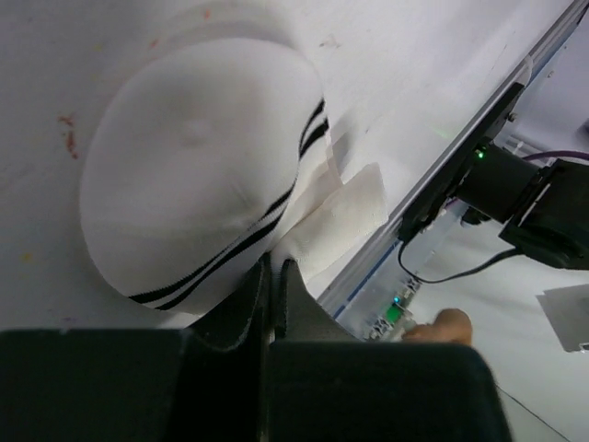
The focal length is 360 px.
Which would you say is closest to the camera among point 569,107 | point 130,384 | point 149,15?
point 130,384

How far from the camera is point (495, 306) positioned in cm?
103.5

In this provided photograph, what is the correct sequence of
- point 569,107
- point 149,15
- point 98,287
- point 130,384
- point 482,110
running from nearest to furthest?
point 130,384
point 149,15
point 98,287
point 482,110
point 569,107

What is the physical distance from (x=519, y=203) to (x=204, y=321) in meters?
0.337

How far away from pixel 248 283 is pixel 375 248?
0.226 metres

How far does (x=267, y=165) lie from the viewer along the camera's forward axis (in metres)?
0.106

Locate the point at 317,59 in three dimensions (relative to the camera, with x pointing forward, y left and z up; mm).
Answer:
(104, -7, 48)

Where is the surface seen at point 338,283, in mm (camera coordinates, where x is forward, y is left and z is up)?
(291, -36, -48)

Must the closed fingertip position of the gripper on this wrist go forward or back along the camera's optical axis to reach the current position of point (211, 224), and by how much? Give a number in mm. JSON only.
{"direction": "back", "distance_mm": 47}

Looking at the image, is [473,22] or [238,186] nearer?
[238,186]

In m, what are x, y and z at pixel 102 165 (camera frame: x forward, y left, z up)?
(0.072, 0.038, 0.012)

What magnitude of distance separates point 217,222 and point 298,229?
0.161ft

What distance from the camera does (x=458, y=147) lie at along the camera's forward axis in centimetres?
34.3

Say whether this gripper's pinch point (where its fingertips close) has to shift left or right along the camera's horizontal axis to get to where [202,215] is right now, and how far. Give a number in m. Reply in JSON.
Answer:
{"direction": "left", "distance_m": 0.019}

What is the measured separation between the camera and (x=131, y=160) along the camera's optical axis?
7.6 cm

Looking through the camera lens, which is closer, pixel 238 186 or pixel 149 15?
pixel 149 15

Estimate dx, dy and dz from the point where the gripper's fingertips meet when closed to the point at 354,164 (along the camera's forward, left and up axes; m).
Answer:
(0.024, -0.036, 0.046)

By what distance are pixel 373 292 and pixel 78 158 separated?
42.9 cm

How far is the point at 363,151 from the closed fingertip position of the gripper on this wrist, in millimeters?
70

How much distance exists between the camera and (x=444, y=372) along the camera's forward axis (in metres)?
0.032

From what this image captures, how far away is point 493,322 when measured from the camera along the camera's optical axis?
1.052m

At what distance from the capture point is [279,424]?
2.9 centimetres

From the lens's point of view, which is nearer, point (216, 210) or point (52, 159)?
point (52, 159)

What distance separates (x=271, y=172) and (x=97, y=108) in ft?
0.173

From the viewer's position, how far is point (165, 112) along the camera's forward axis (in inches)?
2.95

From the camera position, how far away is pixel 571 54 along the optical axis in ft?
1.627

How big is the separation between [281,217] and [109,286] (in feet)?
0.194
